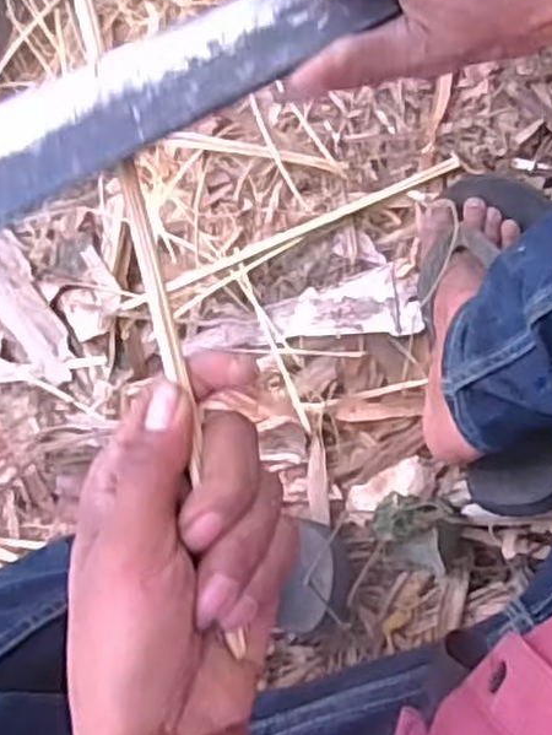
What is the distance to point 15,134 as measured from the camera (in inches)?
11.93

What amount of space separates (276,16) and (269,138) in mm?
399

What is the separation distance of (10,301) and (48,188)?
517 millimetres

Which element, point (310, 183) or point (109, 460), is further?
point (310, 183)

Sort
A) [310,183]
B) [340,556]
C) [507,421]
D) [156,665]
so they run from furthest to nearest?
[310,183]
[340,556]
[507,421]
[156,665]

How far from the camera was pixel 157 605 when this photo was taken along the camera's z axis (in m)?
0.27

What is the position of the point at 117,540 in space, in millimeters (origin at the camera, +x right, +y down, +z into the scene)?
(-47, 52, 274)

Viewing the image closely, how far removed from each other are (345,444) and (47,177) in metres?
0.42

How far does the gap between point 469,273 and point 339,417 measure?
0.16 metres

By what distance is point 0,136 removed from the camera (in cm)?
30.4

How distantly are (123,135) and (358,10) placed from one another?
96mm

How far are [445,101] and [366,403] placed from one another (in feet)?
0.85

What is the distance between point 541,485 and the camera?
57.3cm

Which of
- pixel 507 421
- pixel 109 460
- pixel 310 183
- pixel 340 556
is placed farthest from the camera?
pixel 310 183

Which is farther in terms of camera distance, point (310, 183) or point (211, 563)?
point (310, 183)

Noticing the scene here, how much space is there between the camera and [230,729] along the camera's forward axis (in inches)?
11.47

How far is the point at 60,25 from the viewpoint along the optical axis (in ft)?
2.51

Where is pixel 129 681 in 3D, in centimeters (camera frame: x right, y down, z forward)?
(-4.1, 9.2, 26.9)

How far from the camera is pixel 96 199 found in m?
0.75

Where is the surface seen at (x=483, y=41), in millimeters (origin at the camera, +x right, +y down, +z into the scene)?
(74, -117, 283)

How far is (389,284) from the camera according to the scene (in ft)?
2.09

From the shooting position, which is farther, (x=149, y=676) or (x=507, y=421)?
(x=507, y=421)

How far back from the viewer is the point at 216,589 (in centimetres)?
28.3
